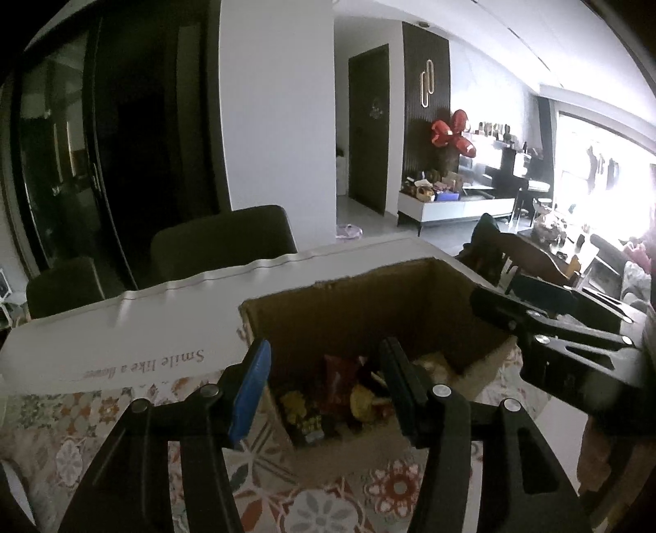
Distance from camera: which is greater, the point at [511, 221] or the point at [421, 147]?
The more distant is the point at [511, 221].
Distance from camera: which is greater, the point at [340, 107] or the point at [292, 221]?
The more distant is the point at [340, 107].
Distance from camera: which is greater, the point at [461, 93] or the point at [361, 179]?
The more distant is the point at [361, 179].
